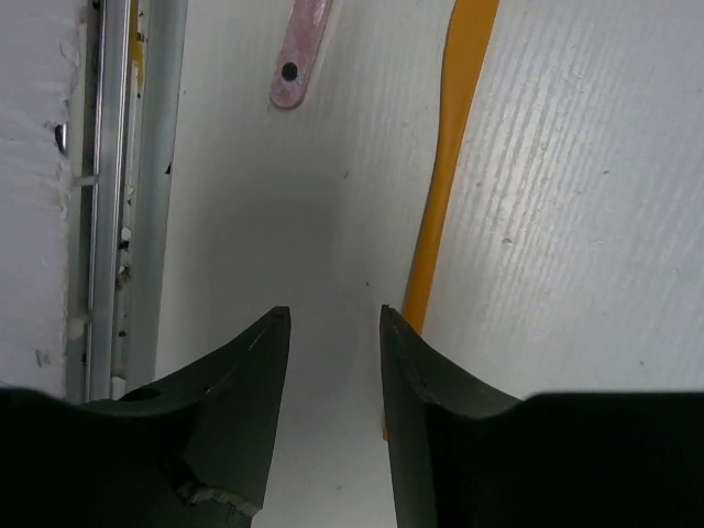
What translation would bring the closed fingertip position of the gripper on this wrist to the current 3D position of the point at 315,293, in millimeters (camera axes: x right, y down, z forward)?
(-9, -7, 26)

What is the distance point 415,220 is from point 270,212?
0.186 feet

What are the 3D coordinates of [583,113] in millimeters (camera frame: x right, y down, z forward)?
(80, -55, 149)

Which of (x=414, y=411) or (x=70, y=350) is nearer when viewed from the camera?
(x=414, y=411)

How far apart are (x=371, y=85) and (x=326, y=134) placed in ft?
0.078

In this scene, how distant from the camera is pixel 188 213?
175mm

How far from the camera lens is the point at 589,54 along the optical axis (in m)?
0.144

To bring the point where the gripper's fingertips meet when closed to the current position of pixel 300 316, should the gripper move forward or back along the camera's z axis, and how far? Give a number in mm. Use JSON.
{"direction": "forward", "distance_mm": 29}

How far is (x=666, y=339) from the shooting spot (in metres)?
0.162

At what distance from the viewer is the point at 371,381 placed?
0.181 metres

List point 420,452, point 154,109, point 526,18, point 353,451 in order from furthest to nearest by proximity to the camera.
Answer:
1. point 353,451
2. point 154,109
3. point 526,18
4. point 420,452

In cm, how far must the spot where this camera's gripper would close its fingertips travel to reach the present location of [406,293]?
3.5

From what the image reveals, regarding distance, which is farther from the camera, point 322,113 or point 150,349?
point 150,349

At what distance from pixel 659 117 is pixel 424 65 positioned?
3.25 inches

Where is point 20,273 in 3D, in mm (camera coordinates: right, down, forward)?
(-144, 1, 184)

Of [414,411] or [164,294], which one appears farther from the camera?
[164,294]

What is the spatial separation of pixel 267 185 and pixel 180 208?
0.038m

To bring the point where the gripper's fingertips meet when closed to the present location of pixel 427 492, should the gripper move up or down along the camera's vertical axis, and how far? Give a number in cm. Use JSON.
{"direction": "down", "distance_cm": 1.7}

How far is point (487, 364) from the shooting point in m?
0.173

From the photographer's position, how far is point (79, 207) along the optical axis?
178 mm

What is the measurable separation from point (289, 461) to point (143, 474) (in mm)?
156

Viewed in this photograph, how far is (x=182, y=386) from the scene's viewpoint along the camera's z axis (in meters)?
0.079

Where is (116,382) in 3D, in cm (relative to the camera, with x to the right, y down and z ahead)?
(-10.9, 5.2, 19.7)

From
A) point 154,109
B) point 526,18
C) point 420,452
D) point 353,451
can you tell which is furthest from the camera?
point 353,451

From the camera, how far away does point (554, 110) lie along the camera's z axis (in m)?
0.149

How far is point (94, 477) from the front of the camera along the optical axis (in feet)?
0.137

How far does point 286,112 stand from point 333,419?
128 mm
